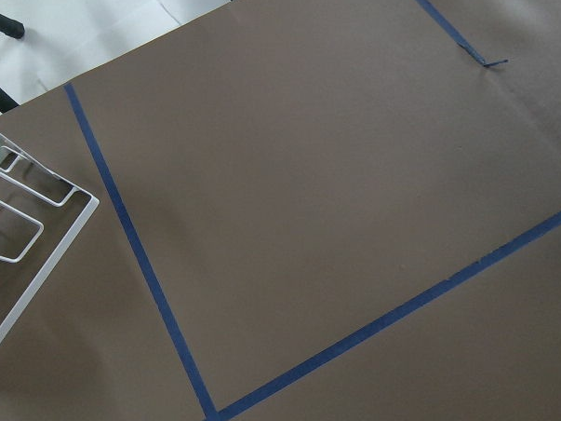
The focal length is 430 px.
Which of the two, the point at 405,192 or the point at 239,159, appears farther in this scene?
the point at 239,159

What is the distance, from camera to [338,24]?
19.29 inches

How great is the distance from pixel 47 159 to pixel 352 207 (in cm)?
32.4

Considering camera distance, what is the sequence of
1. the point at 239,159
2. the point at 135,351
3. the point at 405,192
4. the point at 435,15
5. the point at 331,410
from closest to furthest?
the point at 331,410 → the point at 135,351 → the point at 405,192 → the point at 239,159 → the point at 435,15

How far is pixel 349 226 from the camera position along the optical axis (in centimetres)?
40.5

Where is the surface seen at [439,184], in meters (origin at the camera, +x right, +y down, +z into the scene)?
(0.151, -0.024, 0.412)

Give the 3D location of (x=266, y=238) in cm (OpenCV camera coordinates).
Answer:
(-1.3, 2.7, 40.8)

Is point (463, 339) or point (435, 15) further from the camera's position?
point (435, 15)

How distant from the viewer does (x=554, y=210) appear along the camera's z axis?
0.394 metres

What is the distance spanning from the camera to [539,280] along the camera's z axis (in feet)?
1.226

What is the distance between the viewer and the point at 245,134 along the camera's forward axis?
450mm

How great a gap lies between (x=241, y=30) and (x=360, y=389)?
0.398 meters

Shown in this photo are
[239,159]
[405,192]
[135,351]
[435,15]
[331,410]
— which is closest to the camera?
[331,410]

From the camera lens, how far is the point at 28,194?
44.5 cm

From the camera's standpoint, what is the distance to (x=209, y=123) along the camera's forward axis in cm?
45.8

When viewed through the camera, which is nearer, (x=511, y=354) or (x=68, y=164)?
(x=511, y=354)

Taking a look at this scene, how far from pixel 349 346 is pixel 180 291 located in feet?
0.519

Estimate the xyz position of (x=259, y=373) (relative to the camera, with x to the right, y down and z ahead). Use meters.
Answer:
(-0.018, 0.138, 0.367)

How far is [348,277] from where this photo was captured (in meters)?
0.389

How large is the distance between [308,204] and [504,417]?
0.238 m

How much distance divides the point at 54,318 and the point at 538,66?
53.9 cm

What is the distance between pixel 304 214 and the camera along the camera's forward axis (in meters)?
0.413

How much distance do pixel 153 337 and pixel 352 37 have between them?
14.70 inches
